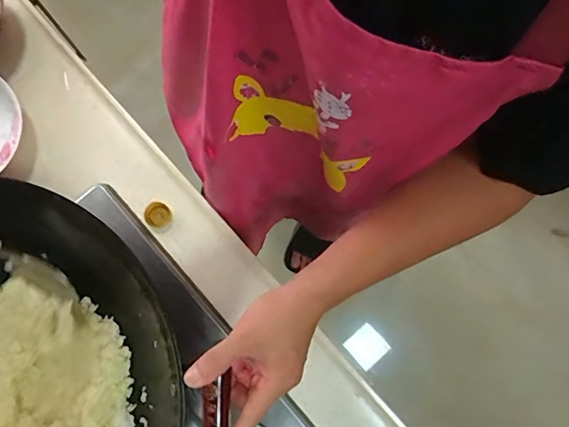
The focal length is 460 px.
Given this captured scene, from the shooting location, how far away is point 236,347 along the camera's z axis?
1.330 feet

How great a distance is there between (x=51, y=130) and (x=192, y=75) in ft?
1.20

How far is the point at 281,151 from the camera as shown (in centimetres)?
50.3

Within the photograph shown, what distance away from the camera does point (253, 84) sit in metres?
0.40

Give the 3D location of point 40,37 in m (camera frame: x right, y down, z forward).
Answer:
(-0.381, -0.275, 0.724)

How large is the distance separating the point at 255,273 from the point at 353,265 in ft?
0.77

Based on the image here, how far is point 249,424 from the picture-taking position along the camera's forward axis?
410mm

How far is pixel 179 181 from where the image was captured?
67.6 cm

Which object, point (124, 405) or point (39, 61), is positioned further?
point (39, 61)

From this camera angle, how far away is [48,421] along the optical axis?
528 millimetres

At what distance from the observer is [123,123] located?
0.69 meters

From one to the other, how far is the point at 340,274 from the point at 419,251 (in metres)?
0.08

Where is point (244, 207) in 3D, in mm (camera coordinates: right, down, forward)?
(-57, -8, 669)

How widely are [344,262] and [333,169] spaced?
89 millimetres

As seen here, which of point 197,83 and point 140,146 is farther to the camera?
point 140,146

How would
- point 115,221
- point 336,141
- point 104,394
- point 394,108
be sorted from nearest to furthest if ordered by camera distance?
point 394,108
point 336,141
point 104,394
point 115,221

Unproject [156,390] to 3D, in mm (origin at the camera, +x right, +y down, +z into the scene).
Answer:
(-137, 190, 498)

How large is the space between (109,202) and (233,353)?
13.95 inches

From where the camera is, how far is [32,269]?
0.51m

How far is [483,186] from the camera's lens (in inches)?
16.74

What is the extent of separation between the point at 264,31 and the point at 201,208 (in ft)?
1.23

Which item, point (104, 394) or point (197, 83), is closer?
point (197, 83)

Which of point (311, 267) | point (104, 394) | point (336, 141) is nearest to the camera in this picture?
point (336, 141)
